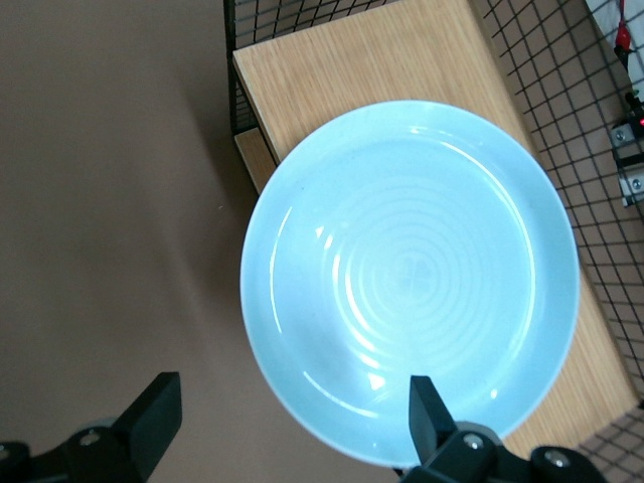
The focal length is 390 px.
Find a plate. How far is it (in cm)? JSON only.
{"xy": [408, 276], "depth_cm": 21.3}
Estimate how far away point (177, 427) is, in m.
0.148
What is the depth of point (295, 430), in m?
0.354
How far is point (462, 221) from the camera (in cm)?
22.0
